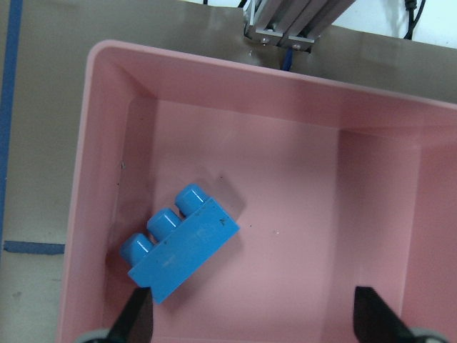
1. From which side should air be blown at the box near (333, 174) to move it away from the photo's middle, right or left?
left
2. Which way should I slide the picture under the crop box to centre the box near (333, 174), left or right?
left
